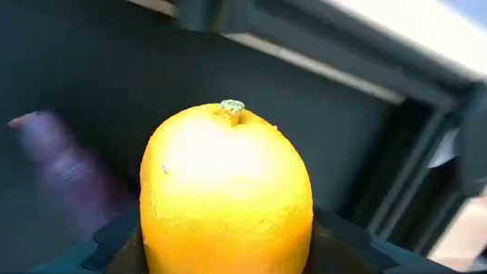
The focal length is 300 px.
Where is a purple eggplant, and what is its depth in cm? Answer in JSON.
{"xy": [64, 173], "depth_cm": 11.2}
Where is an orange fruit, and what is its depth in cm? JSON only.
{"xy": [225, 211], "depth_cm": 7.2}
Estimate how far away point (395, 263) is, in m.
0.06
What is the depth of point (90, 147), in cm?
12.8
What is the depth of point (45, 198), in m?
0.13
